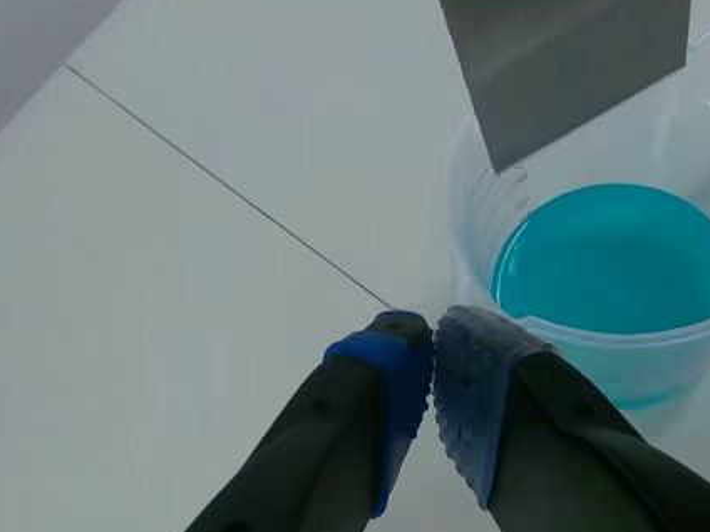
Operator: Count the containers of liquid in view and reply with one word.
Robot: One
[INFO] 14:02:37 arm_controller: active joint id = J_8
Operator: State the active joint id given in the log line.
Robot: The active joint id is J_8.
Operator: For the log: distance between the spot at 67,521 and the spot at 357,317 (metres)? Number only.
Robot: 0.152
Operator: Between the plate at pixel 563,5 and the blue solution at pixel 618,261, which is nearer the lens?
Robot: plate
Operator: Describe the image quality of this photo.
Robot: The photo is slightly soft and low in resolution, but the main objects are easy to make out.
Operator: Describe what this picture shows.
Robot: Dark gripper fingers with textured tips are over a white surface, next to a clear plastic container of blue liquid and a flat grey piece above it.
